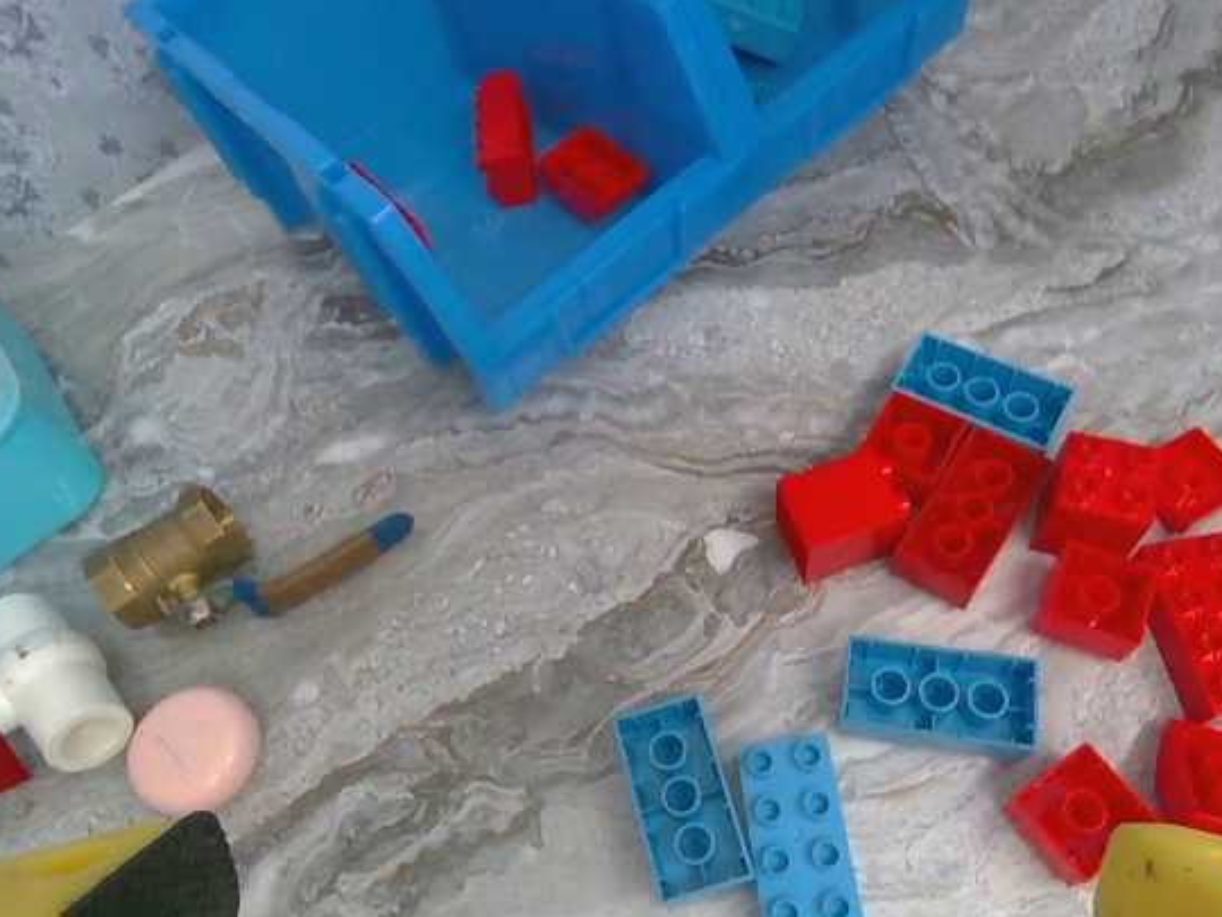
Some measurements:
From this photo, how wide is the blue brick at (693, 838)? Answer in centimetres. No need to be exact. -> about 3cm
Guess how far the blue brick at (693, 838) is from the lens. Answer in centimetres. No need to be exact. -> about 29cm
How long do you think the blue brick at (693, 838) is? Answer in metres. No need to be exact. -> about 0.06m
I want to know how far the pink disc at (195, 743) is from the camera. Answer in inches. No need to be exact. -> about 13in
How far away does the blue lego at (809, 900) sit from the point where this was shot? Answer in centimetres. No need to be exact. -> about 28cm
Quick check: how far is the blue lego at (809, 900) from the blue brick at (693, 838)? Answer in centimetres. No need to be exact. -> about 4cm
